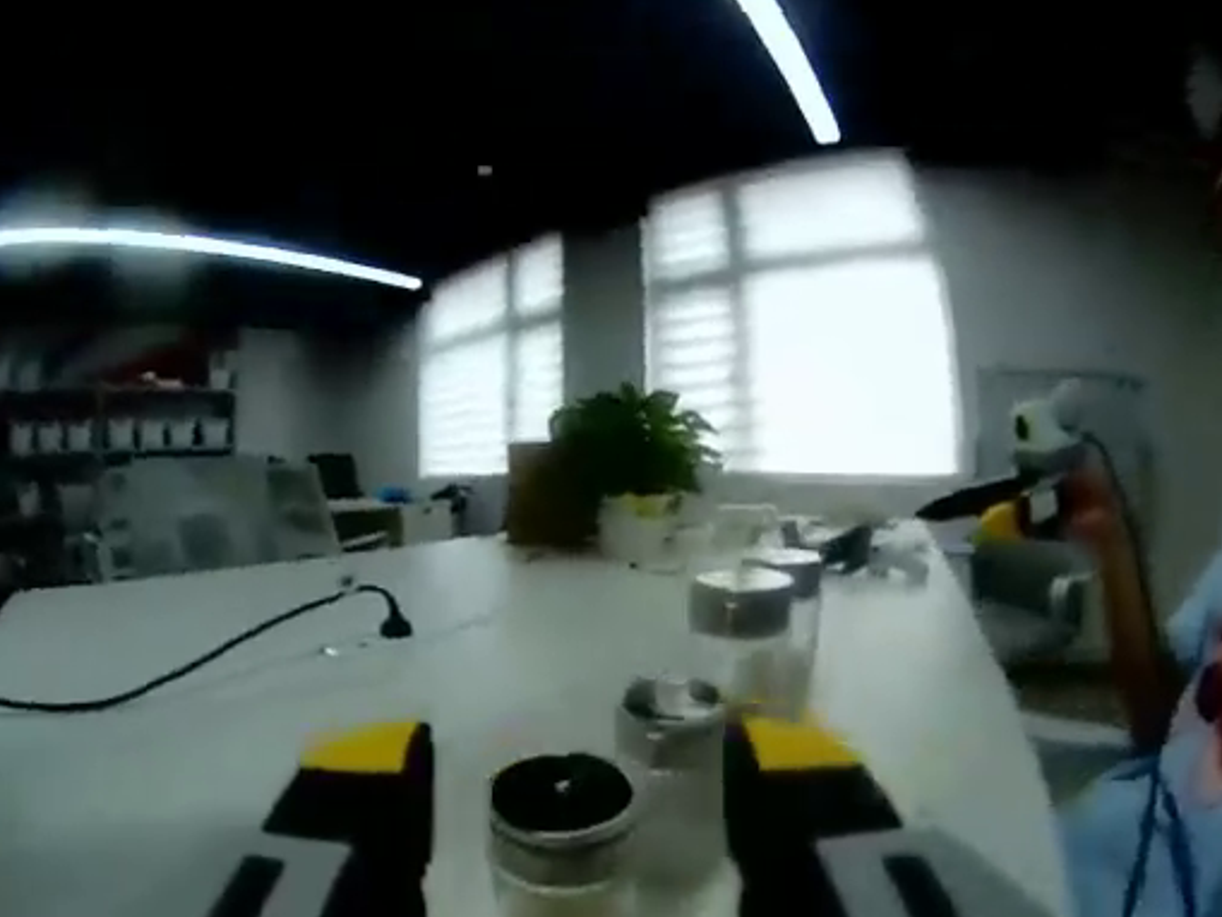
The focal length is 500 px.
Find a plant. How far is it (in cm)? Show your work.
Pixel: (625, 440)
Opposite edges: (558, 452), (710, 430)
Apparent span = √((710 − 558)² + (452 − 430)²) = 154 px
Physical span ≈ 34.8 cm
Distance = focal length × physical span ÷ apparent span = 500 × 34.8 ÷ 154 = 113.0 cm
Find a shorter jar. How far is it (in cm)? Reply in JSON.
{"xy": [560, 810], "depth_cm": 11.7}
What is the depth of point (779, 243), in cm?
233.5
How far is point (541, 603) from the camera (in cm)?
69.0
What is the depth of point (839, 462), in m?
2.27
